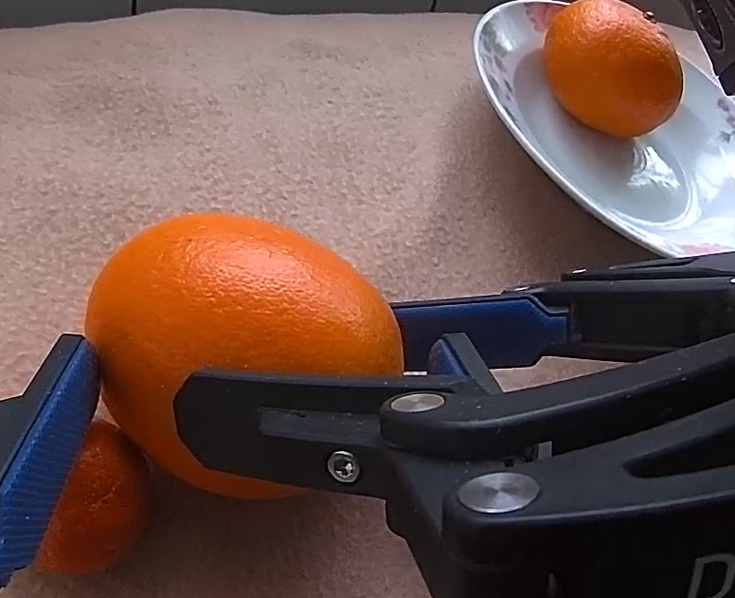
> Could you work out the distance between the surface at (367, 596) and the surface at (262, 397) in cm? Just the number.
8.1
> Along the viewing direction, how far away is the surface at (557, 28) in cm? Just the number.
24.6
> how far is the surface at (224, 352) from the surface at (147, 289) in real life
Give it in cm. Just the number.
2.2
